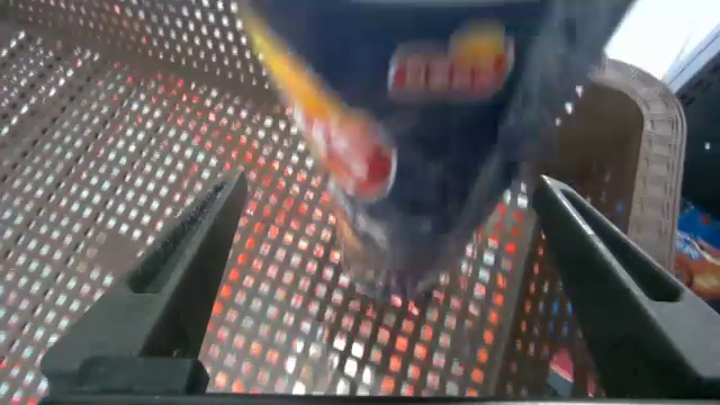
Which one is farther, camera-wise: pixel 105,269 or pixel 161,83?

Pixel 161,83.

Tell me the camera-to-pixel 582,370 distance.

5.9 inches.

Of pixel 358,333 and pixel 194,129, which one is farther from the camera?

Pixel 194,129.

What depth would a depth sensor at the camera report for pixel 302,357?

8.5 inches.

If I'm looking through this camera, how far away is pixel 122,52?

11.7 inches.

